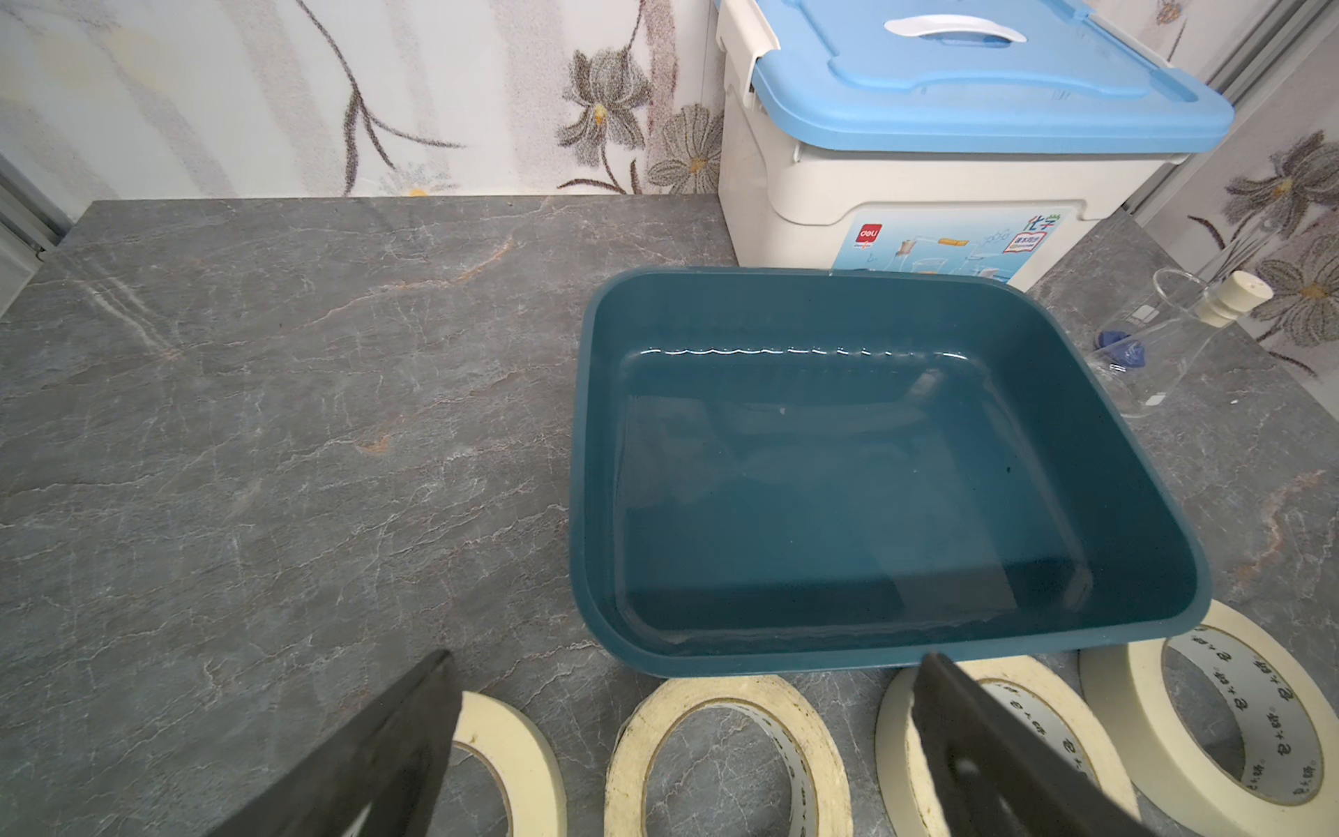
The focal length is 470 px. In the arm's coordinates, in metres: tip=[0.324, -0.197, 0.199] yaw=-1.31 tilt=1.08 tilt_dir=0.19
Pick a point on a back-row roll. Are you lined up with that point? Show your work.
Back-row roll: at (638, 740)
Going straight down, the gripper lands at: (640, 724)
Offset right in the picture: about -0.001 m
Offset up in the picture: about -0.006 m
Picture right, in the arm's axes = (cos(yaw), sin(yaw)) = (cos(-1.31), sin(-1.31)) = (0.258, -0.966)
Picture up, in the arm's axes = (-sin(yaw), cos(yaw)) = (0.966, 0.258)
Move = offset right * picture right + offset up * picture up = -0.001 * (0.258, -0.966) + (-0.006) * (0.966, 0.258) = (-0.006, -0.001) m
Goal = tip + move = (0.324, -0.197) + (-0.006, -0.001) = (0.318, -0.198) m
Distance to move = sqrt((-0.006)^2 + (-0.001)^2) = 0.006 m
Lined up (within 0.02 m)? 0.006 < 0.02, so yes
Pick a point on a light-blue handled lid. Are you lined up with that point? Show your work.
Light-blue handled lid: at (941, 94)
Going straight down, the gripper lands at: (640, 724)
Offset right in the picture: about 0.162 m
Offset up in the picture: about 0.296 m
Picture right, in the arm's axes = (cos(yaw), sin(yaw)) = (cos(-1.31), sin(-1.31)) = (0.258, -0.966)
Picture up, in the arm's axes = (-sin(yaw), cos(yaw)) = (0.966, 0.258)
Move = offset right * picture right + offset up * picture up = 0.162 * (0.258, -0.966) + 0.296 * (0.966, 0.258) = (0.328, -0.080) m
Goal = tip + move = (0.324, -0.197) + (0.328, -0.080) = (0.652, -0.277) m
Distance to move = sqrt(0.328^2 + (-0.080)^2) = 0.338 m
Lined up (within 0.02 m)? 0.338 >= 0.02, so no
